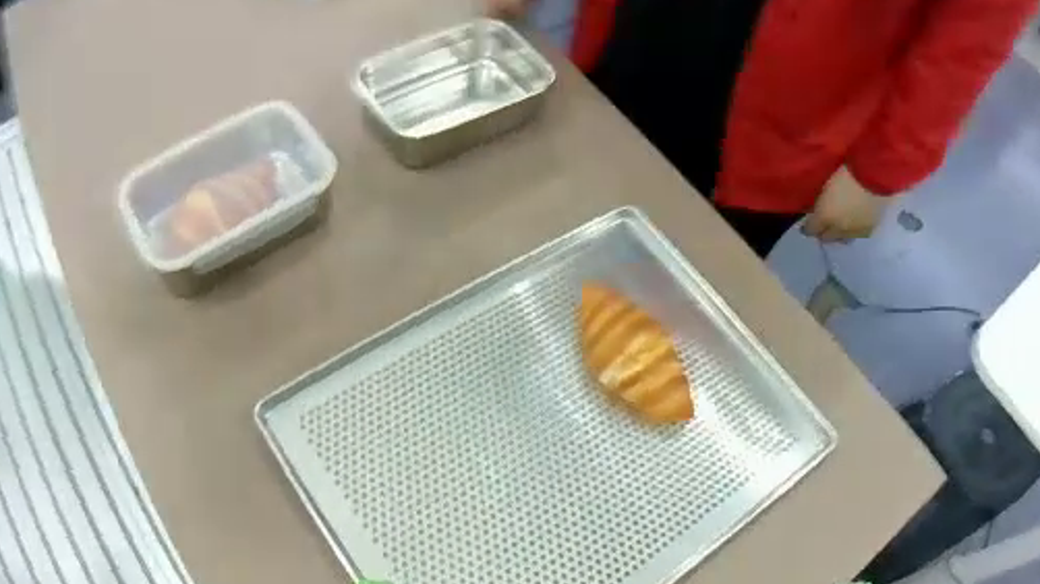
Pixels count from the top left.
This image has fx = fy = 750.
Between the container at pixel 446,92 and the tray at pixel 460,462, the tinier object in reality is the container.
Given the location of the golden croissant-shaped bread at pixel 630,359, the move that brings the container at pixel 446,92 there in camera terms is 19.5 cm to the right, 29.5 cm down and 13.9 cm back.
Which way the golden croissant-shaped bread moves to reach the tray at pixel 460,462, left or right in the image: left.
The way the container at pixel 446,92 must go, vertically in the frame, to land at the tray at pixel 460,462 is down.
